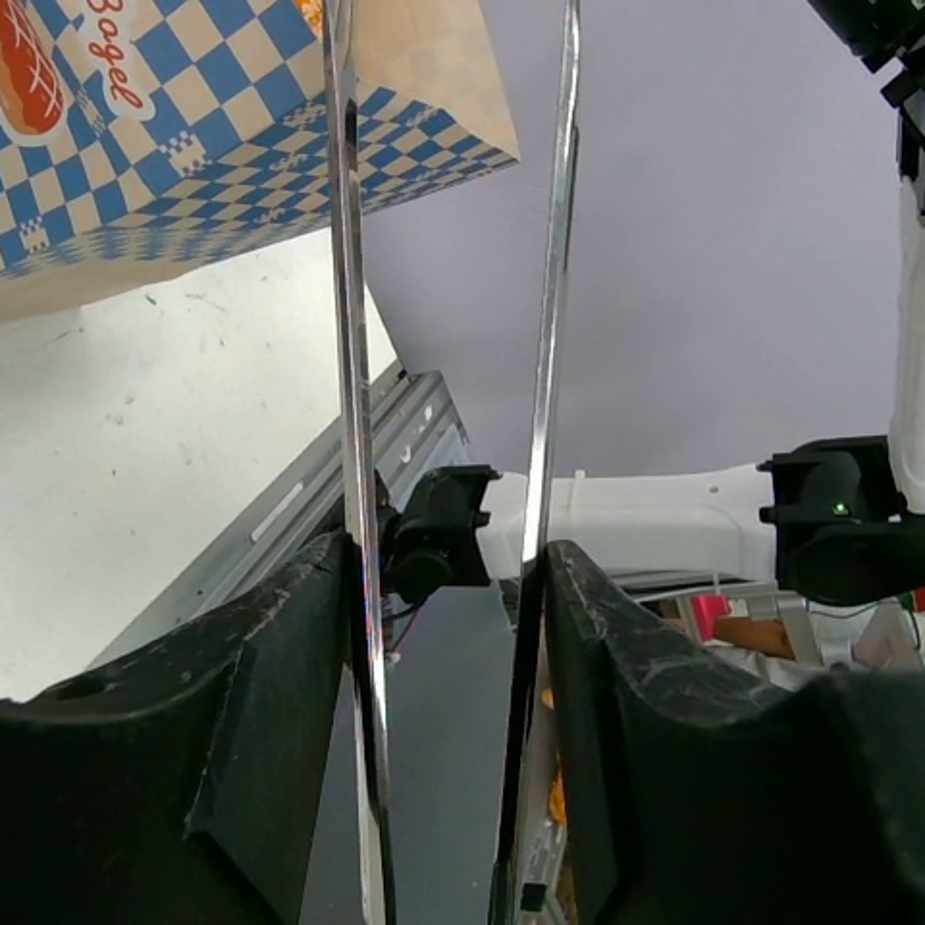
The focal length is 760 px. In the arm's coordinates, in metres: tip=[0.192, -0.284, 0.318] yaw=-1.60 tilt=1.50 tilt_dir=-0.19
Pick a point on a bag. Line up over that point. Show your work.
Bag: at (74, 153)
Going straight down, the gripper lands: left of the image
Offset right in the image: about -0.039 m (measured in the arm's xy plane; from this camera angle, the point appears right of the landing spot)
Offset up in the image: about 0.138 m
Image right, in the arm's axes = (cos(yaw), sin(yaw)) = (cos(-1.60), sin(-1.60)) = (-0.029, -1.000)
Image up, in the arm's axes = (-sin(yaw), cos(yaw)) = (1.000, -0.029)
Move = offset right * image right + offset up * image up = -0.039 * (-0.029, -1.000) + 0.138 * (1.000, -0.029) = (0.139, 0.035) m
New position = tip + move = (0.192, -0.284) + (0.139, 0.035) = (0.331, -0.249) m
Distance to move = sqrt(0.139^2 + 0.035^2) = 0.143 m
Lined up already (within 0.02 m)? 0.143 >= 0.02, so no
